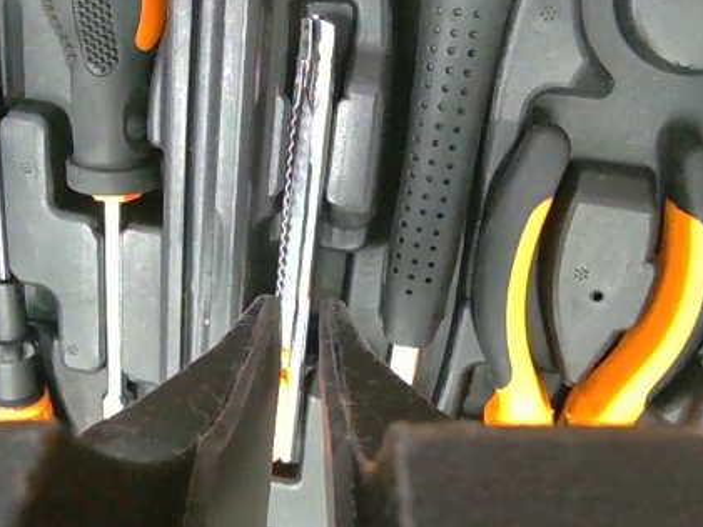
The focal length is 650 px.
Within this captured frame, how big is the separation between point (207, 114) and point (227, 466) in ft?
0.34

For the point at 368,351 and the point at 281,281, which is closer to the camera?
the point at 368,351

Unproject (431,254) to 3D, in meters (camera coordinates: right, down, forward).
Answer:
(0.021, -0.003, 0.170)

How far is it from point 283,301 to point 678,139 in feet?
0.36

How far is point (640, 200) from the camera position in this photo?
6.35 inches

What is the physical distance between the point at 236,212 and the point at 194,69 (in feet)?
0.12

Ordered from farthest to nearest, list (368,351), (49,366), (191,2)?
(49,366) → (191,2) → (368,351)

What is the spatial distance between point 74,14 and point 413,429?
0.489 ft

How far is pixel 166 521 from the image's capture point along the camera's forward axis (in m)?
0.05

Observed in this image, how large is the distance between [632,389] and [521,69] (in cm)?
8.7

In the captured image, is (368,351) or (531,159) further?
(531,159)

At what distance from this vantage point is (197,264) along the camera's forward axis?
6.85 inches

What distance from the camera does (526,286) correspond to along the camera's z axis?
0.547 feet

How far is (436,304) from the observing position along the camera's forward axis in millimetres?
176

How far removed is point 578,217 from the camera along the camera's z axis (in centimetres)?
16.3

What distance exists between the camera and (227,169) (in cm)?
16.0

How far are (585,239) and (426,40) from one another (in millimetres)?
63

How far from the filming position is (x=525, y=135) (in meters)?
0.16

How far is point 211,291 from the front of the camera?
0.17 meters

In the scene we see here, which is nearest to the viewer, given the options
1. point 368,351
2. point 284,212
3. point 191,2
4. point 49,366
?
point 368,351

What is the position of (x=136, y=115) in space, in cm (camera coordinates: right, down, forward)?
(-5.6, -3.8, 16.5)

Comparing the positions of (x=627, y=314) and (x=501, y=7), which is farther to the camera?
(x=627, y=314)

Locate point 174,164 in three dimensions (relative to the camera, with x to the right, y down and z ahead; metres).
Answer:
(-0.046, -0.026, 0.165)
